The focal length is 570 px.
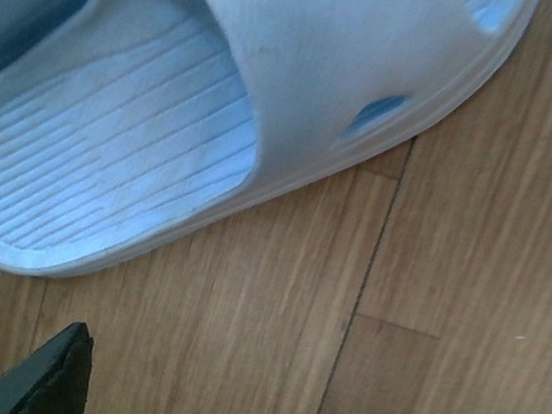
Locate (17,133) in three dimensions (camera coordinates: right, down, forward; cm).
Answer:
(-8.9, -2.5, 19.7)

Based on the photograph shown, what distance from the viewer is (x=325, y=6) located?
5.72 inches

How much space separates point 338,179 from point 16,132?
0.113 metres

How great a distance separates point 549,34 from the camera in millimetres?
198

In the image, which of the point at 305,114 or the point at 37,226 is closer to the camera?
the point at 305,114

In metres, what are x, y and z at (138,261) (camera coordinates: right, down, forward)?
(-0.052, 0.021, 0.215)

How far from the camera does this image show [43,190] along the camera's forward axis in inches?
7.87

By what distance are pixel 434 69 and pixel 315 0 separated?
0.047 m

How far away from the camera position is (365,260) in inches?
8.23

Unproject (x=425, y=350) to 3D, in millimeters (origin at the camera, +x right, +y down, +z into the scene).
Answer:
(56, 54, 210)

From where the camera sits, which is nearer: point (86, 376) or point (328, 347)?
point (86, 376)

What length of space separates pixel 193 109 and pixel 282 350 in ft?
0.311

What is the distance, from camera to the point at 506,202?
0.204 m

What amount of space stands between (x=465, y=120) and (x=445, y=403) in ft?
0.345

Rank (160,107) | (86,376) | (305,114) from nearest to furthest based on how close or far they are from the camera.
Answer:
(86,376) < (305,114) < (160,107)

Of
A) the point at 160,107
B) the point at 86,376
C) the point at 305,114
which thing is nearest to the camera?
the point at 86,376

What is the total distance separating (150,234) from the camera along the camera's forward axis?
0.192 meters

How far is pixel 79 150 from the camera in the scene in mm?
196

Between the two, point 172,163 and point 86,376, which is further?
point 172,163

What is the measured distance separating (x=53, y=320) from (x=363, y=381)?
4.77 inches

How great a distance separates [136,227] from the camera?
0.194 meters

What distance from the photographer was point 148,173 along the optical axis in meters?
0.195

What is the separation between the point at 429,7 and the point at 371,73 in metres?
0.025
